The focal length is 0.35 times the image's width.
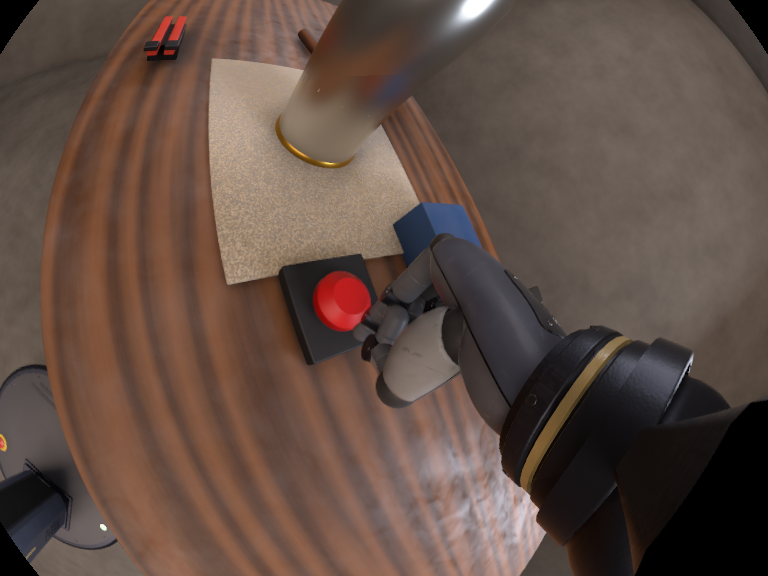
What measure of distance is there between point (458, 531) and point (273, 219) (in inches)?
16.91

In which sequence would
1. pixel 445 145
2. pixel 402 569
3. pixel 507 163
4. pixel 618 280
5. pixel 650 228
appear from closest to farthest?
1. pixel 402 569
2. pixel 650 228
3. pixel 618 280
4. pixel 507 163
5. pixel 445 145

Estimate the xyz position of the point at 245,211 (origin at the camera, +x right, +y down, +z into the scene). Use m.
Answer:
(-0.128, -0.071, 0.221)

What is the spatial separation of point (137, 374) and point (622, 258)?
173.8 centimetres

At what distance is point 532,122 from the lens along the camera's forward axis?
1.242 m

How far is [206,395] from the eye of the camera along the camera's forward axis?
0.161 m

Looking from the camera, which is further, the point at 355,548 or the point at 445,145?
the point at 445,145

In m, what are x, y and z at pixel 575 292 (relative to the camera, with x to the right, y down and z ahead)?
(1.109, 0.026, 1.298)

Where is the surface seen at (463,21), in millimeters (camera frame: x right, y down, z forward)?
(61, -206, 130)

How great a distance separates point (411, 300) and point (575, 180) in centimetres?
157.1

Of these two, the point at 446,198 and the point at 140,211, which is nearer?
the point at 140,211

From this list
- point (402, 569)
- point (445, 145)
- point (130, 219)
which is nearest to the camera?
point (130, 219)

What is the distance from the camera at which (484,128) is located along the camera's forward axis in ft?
4.867

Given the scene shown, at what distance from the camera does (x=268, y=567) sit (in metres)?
0.124

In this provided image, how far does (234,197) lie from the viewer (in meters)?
0.217

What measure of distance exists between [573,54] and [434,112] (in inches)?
44.04

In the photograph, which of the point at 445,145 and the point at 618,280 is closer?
the point at 618,280

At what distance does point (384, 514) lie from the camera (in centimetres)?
20.3

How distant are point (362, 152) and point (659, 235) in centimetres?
154.1

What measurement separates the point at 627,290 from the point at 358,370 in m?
1.572

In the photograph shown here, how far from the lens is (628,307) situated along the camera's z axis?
1057 millimetres

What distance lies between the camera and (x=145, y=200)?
165 millimetres

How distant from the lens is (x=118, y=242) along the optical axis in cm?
14.4
